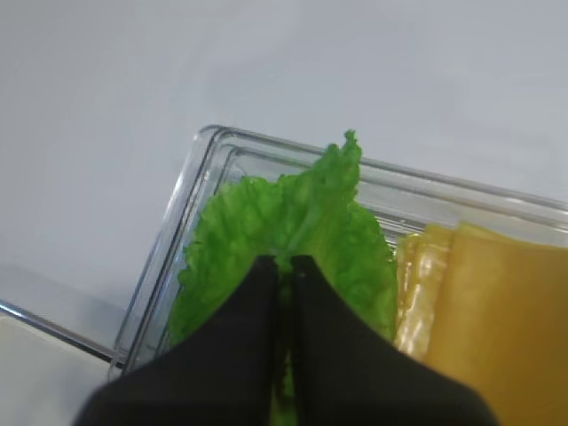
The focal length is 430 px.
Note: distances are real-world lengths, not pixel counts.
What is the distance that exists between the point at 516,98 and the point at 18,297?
33.9 centimetres

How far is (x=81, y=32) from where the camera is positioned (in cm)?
34.0

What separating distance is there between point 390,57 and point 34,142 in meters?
0.259

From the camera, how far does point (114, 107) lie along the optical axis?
1.032ft

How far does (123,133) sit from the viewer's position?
30.7 centimetres

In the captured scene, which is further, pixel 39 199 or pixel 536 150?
pixel 39 199

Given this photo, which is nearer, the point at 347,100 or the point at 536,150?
the point at 536,150

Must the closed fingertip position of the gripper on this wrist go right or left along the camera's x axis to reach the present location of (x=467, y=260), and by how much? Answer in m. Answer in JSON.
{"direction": "right", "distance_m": 0.086}

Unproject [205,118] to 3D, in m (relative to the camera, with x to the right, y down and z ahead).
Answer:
(-0.056, -0.056, 0.298)

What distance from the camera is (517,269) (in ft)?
0.647

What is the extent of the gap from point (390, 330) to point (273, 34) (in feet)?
0.700

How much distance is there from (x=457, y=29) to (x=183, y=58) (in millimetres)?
188

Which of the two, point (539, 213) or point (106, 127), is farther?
point (106, 127)

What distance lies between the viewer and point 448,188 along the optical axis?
237 millimetres

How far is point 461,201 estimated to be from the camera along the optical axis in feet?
0.759

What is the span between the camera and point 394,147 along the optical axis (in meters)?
0.266

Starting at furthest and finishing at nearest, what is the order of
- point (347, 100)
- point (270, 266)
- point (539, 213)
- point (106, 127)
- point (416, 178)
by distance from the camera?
point (106, 127)
point (347, 100)
point (416, 178)
point (539, 213)
point (270, 266)

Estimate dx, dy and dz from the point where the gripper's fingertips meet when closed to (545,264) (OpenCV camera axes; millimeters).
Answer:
(114, 3, 69)

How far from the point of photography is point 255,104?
294 mm

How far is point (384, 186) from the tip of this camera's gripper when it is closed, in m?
0.140

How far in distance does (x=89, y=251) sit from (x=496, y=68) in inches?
11.16

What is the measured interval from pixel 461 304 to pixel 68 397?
0.759ft

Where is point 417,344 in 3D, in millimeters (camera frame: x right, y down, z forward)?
(60, 66, 198)

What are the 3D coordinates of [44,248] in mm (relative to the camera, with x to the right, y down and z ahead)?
(-163, 33, 294)

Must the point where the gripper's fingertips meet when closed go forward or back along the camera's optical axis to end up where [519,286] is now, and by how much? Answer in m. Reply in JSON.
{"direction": "forward", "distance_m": 0.071}

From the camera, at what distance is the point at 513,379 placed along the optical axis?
7.09 inches

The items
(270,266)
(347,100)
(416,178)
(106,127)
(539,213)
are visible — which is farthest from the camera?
(106,127)
